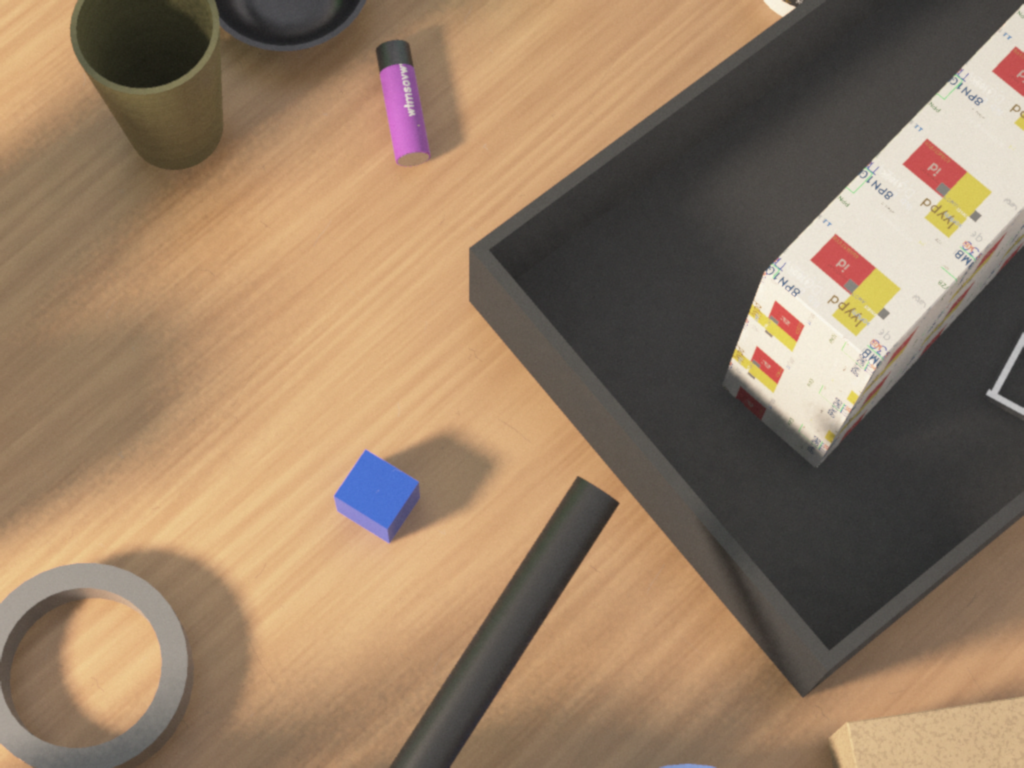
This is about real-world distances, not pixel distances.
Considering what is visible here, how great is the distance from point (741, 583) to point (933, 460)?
0.14 meters

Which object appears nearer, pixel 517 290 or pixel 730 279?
pixel 517 290

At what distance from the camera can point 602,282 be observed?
3.548ft

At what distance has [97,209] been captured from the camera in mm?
1091

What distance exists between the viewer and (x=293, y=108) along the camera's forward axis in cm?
111.1

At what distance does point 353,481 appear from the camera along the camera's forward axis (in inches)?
40.11

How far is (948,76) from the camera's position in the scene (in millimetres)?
1121

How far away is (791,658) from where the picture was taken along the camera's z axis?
99.1 cm

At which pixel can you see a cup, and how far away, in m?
(152,60), 1.083 m

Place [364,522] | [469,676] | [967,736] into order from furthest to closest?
[364,522] > [967,736] > [469,676]

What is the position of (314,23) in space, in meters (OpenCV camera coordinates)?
(-0.105, -0.191, 1.121)

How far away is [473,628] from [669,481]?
0.13 m

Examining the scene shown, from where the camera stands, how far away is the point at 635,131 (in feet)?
3.38

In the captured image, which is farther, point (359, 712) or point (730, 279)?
point (730, 279)

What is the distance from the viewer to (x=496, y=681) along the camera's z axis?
89.6 centimetres

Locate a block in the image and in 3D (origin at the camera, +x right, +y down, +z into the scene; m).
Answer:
[377, 496], at (-0.065, 0.054, 1.017)

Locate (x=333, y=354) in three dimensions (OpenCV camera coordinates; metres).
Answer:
(-0.090, -0.015, 1.070)

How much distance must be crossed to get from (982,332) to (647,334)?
0.562 feet

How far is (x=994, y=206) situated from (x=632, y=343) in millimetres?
220
